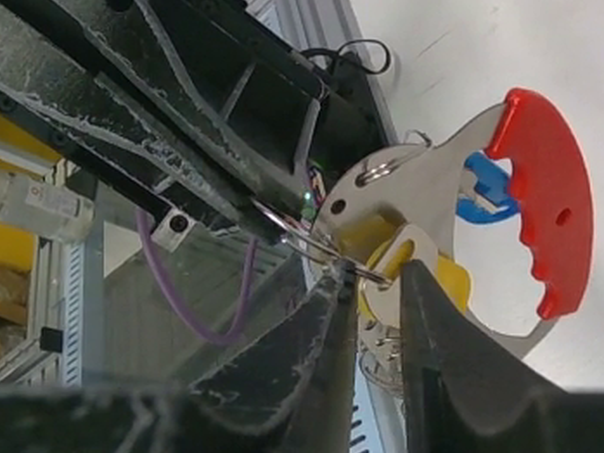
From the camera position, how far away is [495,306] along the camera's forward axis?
1.472 feet

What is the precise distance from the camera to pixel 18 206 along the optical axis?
837mm

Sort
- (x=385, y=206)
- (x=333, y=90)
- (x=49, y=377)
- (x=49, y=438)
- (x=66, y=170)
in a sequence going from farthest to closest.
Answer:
(x=66, y=170), (x=49, y=377), (x=333, y=90), (x=385, y=206), (x=49, y=438)

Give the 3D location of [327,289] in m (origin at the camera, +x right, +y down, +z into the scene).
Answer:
(0.005, 0.011, 0.121)

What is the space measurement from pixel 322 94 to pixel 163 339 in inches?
23.71

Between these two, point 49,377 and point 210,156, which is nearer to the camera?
point 210,156

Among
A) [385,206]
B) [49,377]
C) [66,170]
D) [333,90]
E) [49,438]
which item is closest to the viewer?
[49,438]

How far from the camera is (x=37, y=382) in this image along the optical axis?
2.797 feet

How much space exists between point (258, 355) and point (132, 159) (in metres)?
0.133

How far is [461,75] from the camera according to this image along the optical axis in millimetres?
539

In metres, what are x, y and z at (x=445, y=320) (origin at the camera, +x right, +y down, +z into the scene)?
(0.022, 0.014, 0.103)

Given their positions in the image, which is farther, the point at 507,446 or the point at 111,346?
the point at 111,346

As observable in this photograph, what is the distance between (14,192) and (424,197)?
76.9 cm

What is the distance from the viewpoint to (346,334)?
0.111 m

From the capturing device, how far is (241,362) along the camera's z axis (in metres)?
0.090

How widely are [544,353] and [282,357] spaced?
0.365 m

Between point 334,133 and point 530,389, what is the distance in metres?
0.490

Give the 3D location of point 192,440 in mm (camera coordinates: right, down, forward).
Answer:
(-6, 11, 38)

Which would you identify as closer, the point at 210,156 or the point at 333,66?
the point at 210,156

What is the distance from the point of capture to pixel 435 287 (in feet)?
0.396

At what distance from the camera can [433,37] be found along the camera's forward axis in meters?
0.575

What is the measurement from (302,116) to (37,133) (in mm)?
81

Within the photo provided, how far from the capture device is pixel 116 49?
0.179 metres
